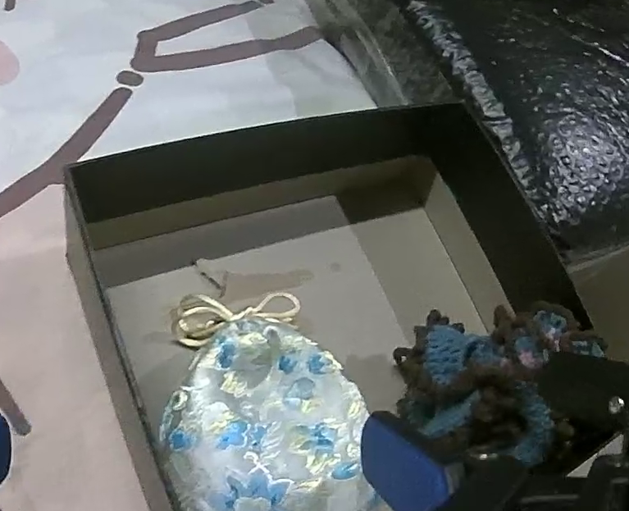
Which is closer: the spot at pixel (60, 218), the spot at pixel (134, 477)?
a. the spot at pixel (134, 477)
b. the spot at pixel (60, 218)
a
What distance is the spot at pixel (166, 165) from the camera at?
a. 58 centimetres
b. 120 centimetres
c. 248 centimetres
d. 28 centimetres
d
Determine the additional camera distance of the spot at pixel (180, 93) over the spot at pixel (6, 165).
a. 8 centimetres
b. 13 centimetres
a
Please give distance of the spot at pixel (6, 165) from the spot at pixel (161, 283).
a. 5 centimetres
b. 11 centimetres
b
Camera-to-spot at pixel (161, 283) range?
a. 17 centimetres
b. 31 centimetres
b
